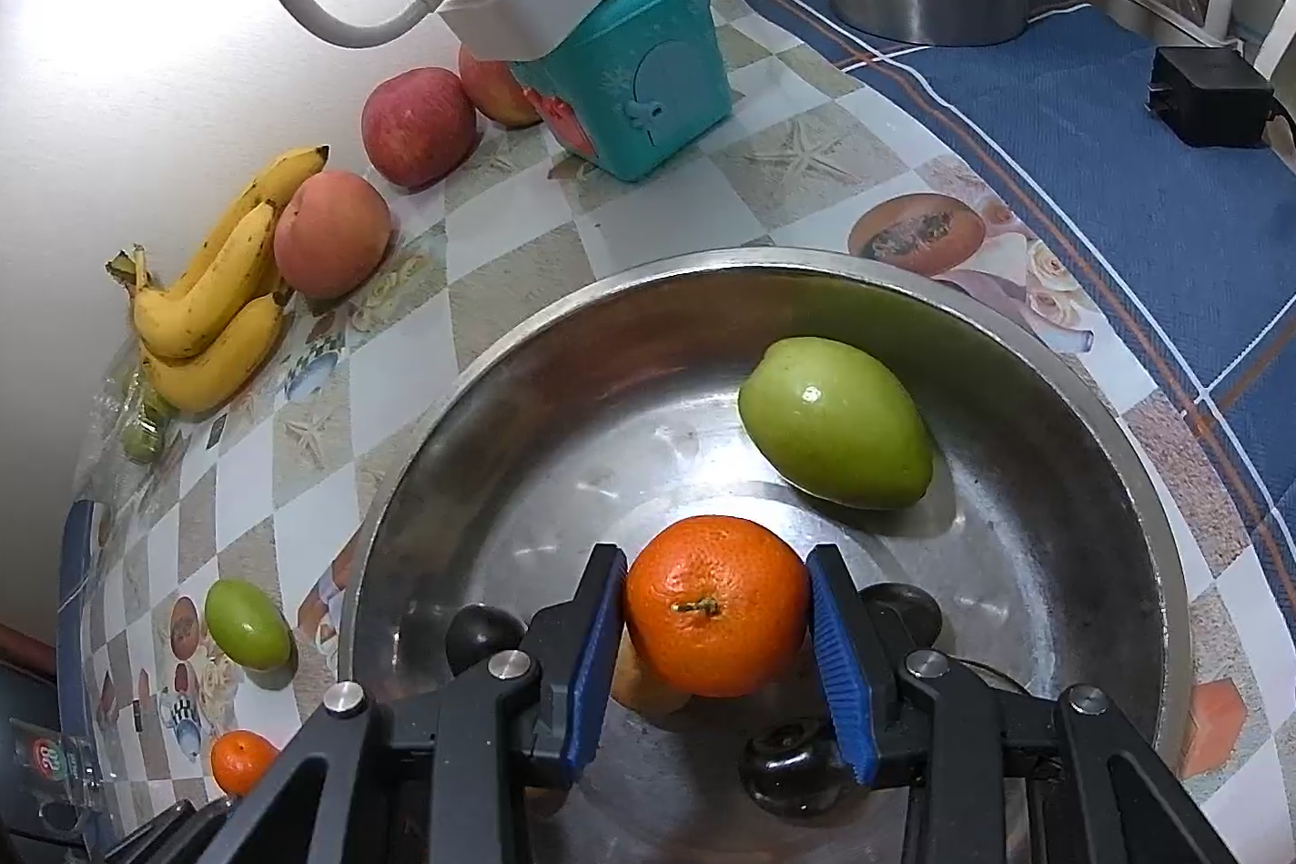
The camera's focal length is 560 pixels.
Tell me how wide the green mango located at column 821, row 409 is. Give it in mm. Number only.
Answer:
37
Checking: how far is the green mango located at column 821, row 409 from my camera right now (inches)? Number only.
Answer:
5.1
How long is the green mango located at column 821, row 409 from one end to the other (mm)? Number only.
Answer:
52
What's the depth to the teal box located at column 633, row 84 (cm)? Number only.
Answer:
18.8
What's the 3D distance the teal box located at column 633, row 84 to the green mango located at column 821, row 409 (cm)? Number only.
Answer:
15.1
